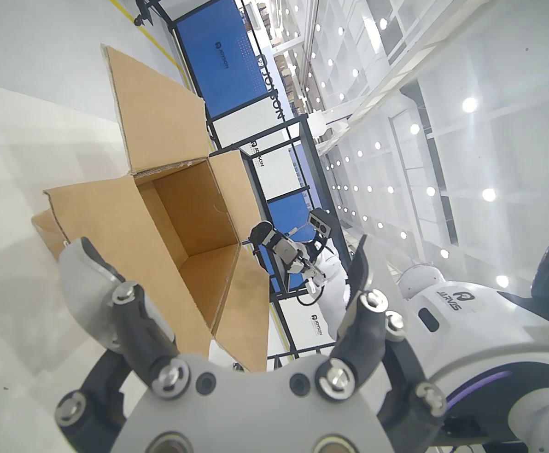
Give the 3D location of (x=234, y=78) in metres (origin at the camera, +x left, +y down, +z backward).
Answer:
(0.568, -2.126, -3.089)

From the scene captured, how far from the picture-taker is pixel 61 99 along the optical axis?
0.973 metres

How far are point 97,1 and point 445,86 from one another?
17.119ft

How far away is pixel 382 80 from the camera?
433.7 cm

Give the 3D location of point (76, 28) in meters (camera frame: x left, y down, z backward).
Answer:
(1.273, -1.292, -1.187)

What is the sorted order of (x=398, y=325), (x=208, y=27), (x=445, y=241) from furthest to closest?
1. (x=445, y=241)
2. (x=208, y=27)
3. (x=398, y=325)

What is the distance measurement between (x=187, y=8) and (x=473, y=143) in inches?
200.24

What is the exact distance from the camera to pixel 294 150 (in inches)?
128.39

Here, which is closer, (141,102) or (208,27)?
(141,102)

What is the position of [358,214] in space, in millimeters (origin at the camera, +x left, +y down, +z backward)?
(-2492, -348, -6751)

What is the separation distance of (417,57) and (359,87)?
4.325 feet

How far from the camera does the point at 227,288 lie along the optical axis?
37.9 centimetres

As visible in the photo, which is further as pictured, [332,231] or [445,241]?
[445,241]

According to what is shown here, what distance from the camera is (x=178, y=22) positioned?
9.697 ft

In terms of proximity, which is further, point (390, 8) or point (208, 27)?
point (390, 8)

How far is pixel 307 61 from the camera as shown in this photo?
5.723 meters

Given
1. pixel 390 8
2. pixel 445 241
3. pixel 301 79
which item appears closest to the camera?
pixel 390 8

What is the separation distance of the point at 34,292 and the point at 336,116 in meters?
6.094

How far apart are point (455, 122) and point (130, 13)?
5.184 m

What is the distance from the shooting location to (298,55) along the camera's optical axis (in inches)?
216.51

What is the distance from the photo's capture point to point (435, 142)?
450.8 centimetres

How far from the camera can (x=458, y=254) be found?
479.1cm

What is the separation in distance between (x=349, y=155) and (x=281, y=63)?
3.065 m
